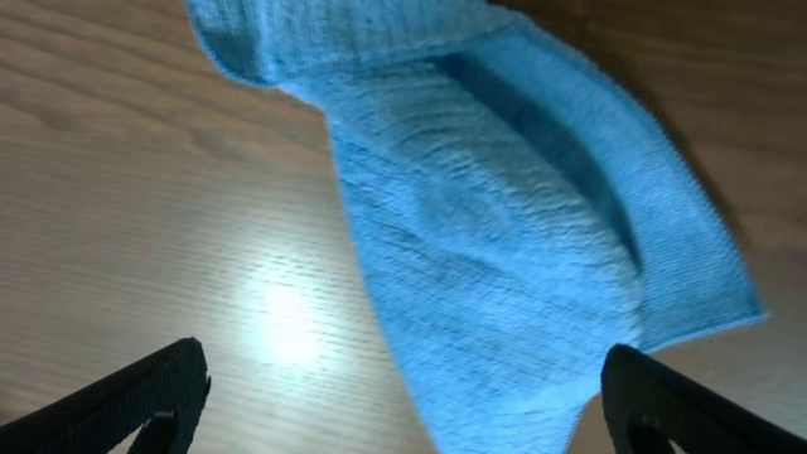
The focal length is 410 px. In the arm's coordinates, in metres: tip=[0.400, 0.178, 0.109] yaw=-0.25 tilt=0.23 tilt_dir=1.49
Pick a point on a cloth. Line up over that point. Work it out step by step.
Cloth: pixel (545, 246)
Going straight down, the gripper lands at: (409, 249)
Gap right in the picture ≈ 0.064 m
Gap up in the picture ≈ 0.005 m
Picture right, in the arm's axes = (cos(yaw), sin(yaw)) = (cos(-0.25), sin(-0.25)) = (0.969, -0.247)
Picture up, in the arm's axes = (-sin(yaw), cos(yaw)) = (0.247, 0.969)
Move = gap right × picture right + gap up × picture up = 0.064 × (0.969, -0.247) + 0.005 × (0.247, 0.969) = (0.063, -0.011) m
New position = tip + move = (0.400, 0.178) + (0.063, -0.011) = (0.463, 0.167) m
Distance to move = √(0.063² + (-0.011)²) = 0.064 m
Lined up before the move (within 0.02 m)? 0.064 ≥ 0.02, so no
